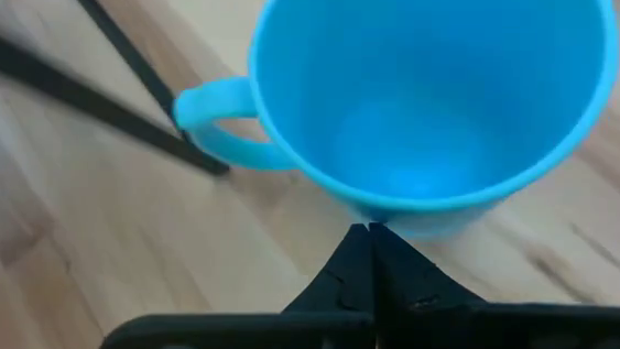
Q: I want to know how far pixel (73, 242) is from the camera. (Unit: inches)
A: 8.1 inches
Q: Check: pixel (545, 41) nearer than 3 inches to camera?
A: no
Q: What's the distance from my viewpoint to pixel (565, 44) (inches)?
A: 3.3 inches
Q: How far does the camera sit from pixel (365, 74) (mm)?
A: 130 millimeters
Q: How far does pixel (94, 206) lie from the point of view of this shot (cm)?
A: 21.0 centimeters
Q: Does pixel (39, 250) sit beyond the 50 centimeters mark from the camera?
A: no
